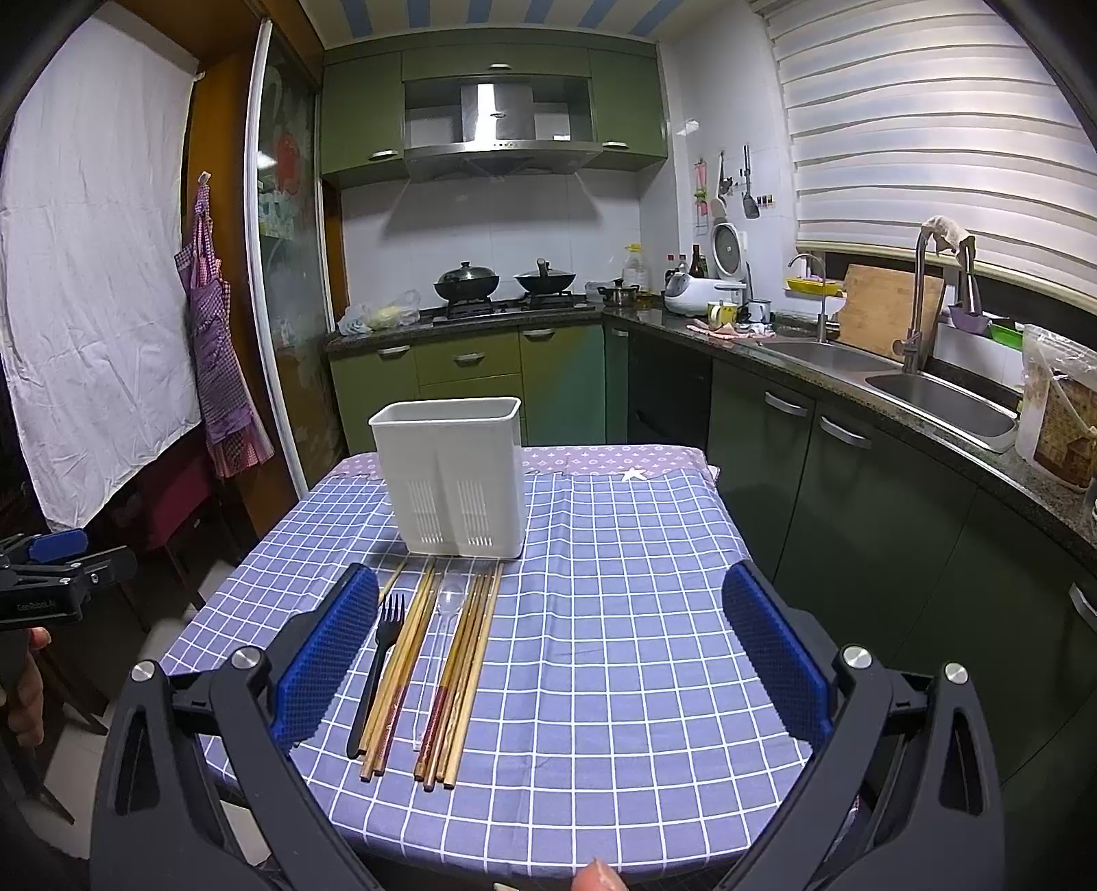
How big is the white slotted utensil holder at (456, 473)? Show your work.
Real size ~ 16.6 cm
Edge pixels: (444, 400), (452, 555)
Size in the image = sqrt((452 - 444)**2 + (555 - 400)**2) = 155 px
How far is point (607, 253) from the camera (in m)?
2.284
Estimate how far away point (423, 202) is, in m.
1.957
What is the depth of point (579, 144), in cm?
160.3
